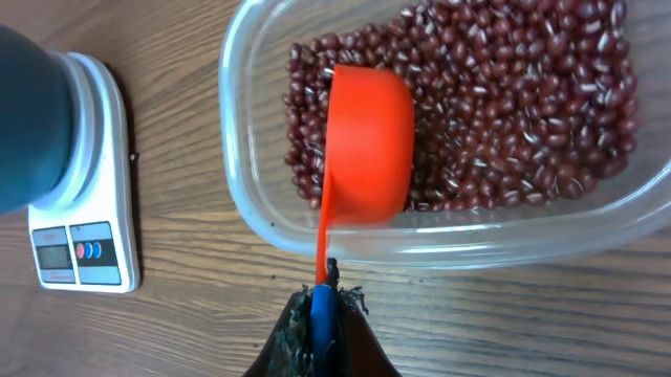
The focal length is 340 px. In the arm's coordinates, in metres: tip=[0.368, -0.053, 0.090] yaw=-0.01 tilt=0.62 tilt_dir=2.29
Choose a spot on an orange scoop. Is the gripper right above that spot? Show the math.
Orange scoop: pixel (371, 111)
Spot straight below the gripper: (411, 255)
Offset right in the image ≈ 0.003 m
Offset up in the image ≈ 0.061 m
Image right, in the arm's axes = (cos(yaw), sin(yaw)) = (cos(-0.01), sin(-0.01)) = (1.000, -0.010)
Image up, in the arm's axes = (-sin(yaw), cos(yaw)) = (0.010, 1.000)
Move = offset right × image right + offset up × image up = 0.003 × (1.000, -0.010) + 0.061 × (0.010, 1.000) = (0.004, 0.061) m
New position = tip + move = (0.368, -0.053) + (0.004, 0.061) = (0.372, 0.008) m
Distance to move = √(0.004² + 0.061²) = 0.061 m
Lined up (within 0.02 m)? 0.061 ≥ 0.02, so no
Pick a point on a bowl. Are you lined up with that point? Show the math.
Bowl: pixel (501, 237)
Spot straight below the gripper: (411, 255)
Offset right in the image ≈ 0.043 m
Offset up in the image ≈ 0.020 m
Image right, in the arm's axes = (cos(yaw), sin(yaw)) = (cos(-0.01), sin(-0.01)) = (1.000, -0.010)
Image up, in the arm's axes = (-sin(yaw), cos(yaw)) = (0.010, 1.000)
Move = offset right × image right + offset up × image up = 0.043 × (1.000, -0.010) + 0.020 × (0.010, 1.000) = (0.043, 0.020) m
New position = tip + move = (0.368, -0.053) + (0.043, 0.020) = (0.411, -0.033) m
Distance to move = √(0.043² + 0.020²) = 0.047 m
Lined up (within 0.02 m)? 0.047 ≥ 0.02, so no
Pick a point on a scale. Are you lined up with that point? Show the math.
Scale: pixel (80, 219)
Spot straight below the gripper: (411, 255)
Offset right in the image ≈ -0.293 m
Offset up in the image ≈ 0.009 m
Image right, in the arm's axes = (cos(yaw), sin(yaw)) = (cos(-0.01), sin(-0.01)) = (1.000, -0.010)
Image up, in the arm's axes = (-sin(yaw), cos(yaw)) = (0.010, 1.000)
Move = offset right × image right + offset up × image up = -0.293 × (1.000, -0.010) + 0.009 × (0.010, 1.000) = (-0.293, 0.012) m
New position = tip + move = (0.368, -0.053) + (-0.293, 0.012) = (0.075, -0.041) m
Distance to move = √((-0.293)² + 0.012²) = 0.293 m
Lined up (within 0.02 m)? 0.293 ≥ 0.02, so no
